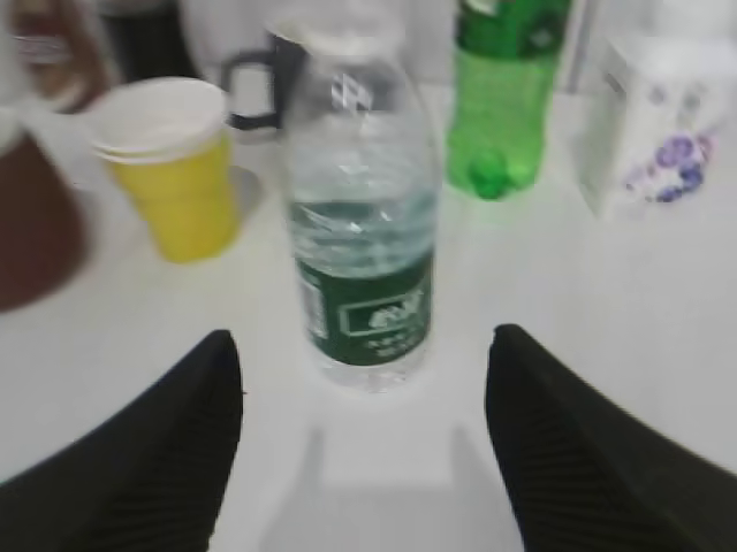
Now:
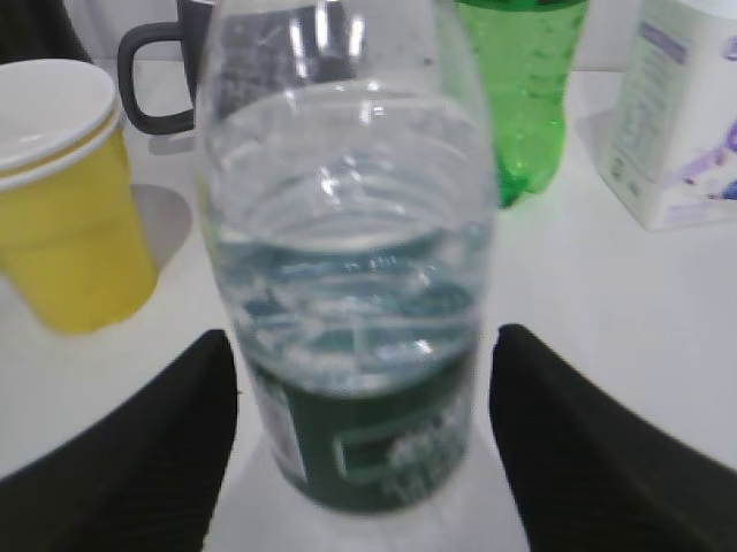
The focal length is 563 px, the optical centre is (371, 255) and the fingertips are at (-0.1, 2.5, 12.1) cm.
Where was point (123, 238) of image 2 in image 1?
[219, 200]
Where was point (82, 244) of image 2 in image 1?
[194, 202]
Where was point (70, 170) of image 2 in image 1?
[194, 154]
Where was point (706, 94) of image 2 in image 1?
[637, 125]
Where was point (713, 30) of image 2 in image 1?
[641, 80]
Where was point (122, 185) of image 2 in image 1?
[222, 166]
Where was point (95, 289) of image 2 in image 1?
[198, 232]
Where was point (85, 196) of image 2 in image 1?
[200, 171]
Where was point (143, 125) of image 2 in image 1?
[235, 123]
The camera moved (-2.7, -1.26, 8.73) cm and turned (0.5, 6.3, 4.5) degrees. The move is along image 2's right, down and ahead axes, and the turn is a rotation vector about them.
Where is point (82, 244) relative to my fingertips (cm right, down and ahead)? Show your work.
Match in image 1: (194, 202)
Lens distortion: small
Without the rotation = (194, 202) rotated by (-0.5, -6.3, -4.5) degrees = (120, 222)
Disparity in x = 120 - 82 = 38 px
Pixels from centre = 120 - 371 = -251 px
Depth = (focal length * move right - pixels from centre * move ahead) / disparity = (563 * (-2.7) - (-251) * 8.73) / 38 = (-1520.1 - (-2191.23)) / 38 = 671.13 / 38 = 17.7 cm
Right of the camera = (x - centre x) * depth / focal length = (82 - 371) * 17.7 / 563 = -9.1 cm
Down from the camera = (y - centre y) * depth / focal length = (244 - 255) * 17.7 / 563 = -0.3 cm
Offset = (right, down, depth) - fingertips = (-9.1, -0.3, 17.7) - (-0.1, 2.5, 12.1) = (-9.0, -2.8, 5.6) cm
Would the fingertips close on that exact spot? no
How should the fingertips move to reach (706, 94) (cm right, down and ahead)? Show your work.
Match in image 1: (637, 125)
Lens distortion: small
Without the rotation = (637, 125) rotated by (-0.5, -6.3, -4.5) degrees = (554, 118)
Disparity in x = 554 - 706 = -152 px
Pixels from centre = 554 - 371 = 183 px
Depth = (focal length * move right - pixels from centre * move ahead) / disparity = (563 * (-2.7) - 183 * 8.73) / (-152) = (-1520.1 - 1597.59) / (-152) = -3117.69 / (-152) = 20.5 cm
Right of the camera = (x - centre x) * depth / focal length = (706 - 371) * 20.5 / 563 = 12.2 cm
Down from the camera = (y - centre y) * depth / focal length = (94 - 255) * 20.5 / 563 = -5.9 cm
Offset = (right, down, depth) - fingertips = (12.2, -5.9, 20.5) - (-0.1, 2.5, 12.1) = (12.3, -8.4, 8.4) cm
Would the fingertips close on that exact spot? no
